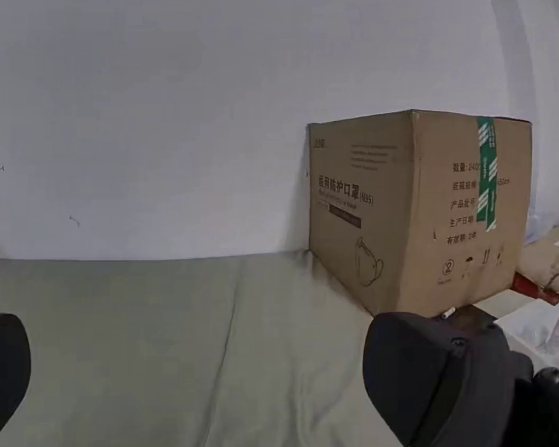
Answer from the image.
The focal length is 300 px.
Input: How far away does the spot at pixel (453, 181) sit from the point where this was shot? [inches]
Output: The spot at pixel (453, 181) sits about 24.7 in away.
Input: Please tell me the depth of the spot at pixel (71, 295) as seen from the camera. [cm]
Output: 72.7 cm, roughly.
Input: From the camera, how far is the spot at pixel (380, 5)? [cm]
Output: 106.9 cm or so.
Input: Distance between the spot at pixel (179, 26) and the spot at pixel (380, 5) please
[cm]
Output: It comes to 89.3 cm.
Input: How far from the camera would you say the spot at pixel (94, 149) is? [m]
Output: It's 0.912 m away.
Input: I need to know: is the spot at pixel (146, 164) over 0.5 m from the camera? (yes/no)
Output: yes
